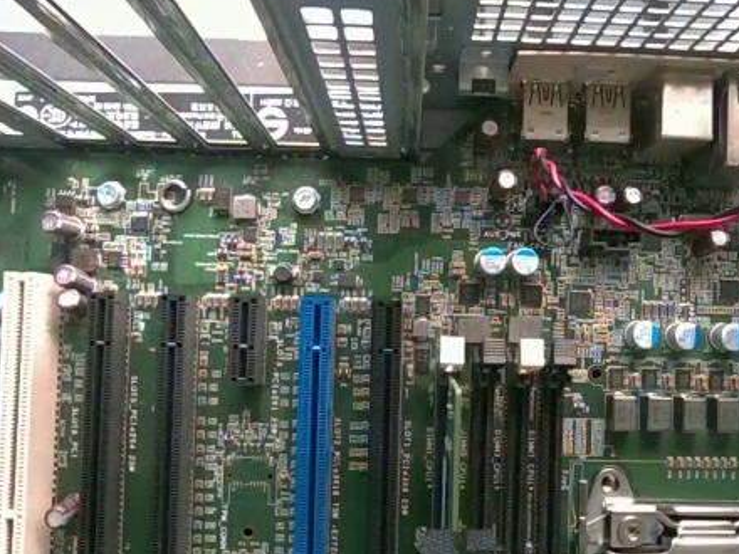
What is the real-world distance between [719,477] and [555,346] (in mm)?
69

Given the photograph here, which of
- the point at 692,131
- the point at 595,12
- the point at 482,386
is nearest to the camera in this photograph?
the point at 595,12

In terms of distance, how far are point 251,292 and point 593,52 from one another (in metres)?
0.12

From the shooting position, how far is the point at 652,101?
0.580ft

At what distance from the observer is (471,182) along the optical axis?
201 millimetres

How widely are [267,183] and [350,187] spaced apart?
0.081 feet

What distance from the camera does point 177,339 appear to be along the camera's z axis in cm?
19.4

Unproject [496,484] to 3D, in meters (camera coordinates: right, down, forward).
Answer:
(0.038, 0.062, 0.191)

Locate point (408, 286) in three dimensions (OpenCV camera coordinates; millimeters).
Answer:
(12, 3, 199)

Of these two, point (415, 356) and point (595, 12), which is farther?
point (415, 356)

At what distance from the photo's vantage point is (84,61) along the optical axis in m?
0.14

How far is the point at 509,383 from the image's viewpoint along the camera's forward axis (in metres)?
0.19

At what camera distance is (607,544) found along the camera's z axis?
0.611ft

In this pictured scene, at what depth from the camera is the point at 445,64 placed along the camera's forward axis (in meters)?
0.18

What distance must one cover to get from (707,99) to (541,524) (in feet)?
0.42

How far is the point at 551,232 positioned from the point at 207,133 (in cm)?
10.7

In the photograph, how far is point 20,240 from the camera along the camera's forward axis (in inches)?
8.14

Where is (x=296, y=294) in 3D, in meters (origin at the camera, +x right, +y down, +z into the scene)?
(-0.021, 0.005, 0.201)

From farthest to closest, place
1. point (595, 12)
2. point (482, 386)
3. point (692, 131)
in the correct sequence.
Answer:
point (482, 386), point (692, 131), point (595, 12)

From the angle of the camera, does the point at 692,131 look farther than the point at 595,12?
Yes

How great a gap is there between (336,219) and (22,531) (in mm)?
124

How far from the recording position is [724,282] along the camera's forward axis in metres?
0.19

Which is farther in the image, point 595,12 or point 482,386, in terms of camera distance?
point 482,386
